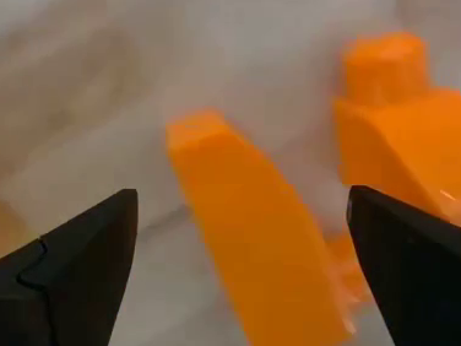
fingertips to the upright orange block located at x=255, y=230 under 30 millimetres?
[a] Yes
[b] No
[a]
